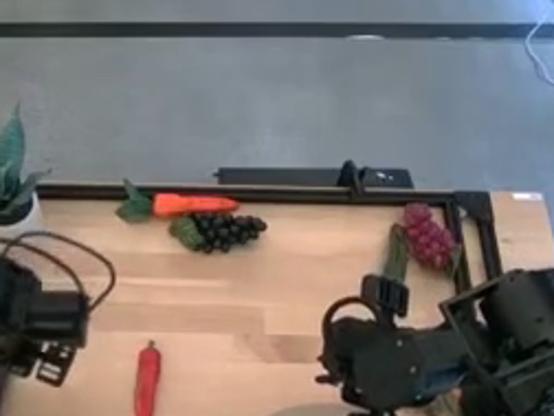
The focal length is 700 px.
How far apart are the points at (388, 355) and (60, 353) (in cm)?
42.7
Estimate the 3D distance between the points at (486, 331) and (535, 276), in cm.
6.6
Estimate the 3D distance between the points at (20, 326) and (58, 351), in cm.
12.9
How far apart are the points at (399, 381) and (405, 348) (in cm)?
2.7
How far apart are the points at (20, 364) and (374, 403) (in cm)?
43.5
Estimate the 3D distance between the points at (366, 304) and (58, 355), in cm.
37.3
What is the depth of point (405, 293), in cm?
71.8
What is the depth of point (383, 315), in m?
0.713
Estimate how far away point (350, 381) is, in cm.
62.9
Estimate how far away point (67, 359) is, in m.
0.853
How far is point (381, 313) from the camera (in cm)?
71.6
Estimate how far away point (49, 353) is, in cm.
85.3
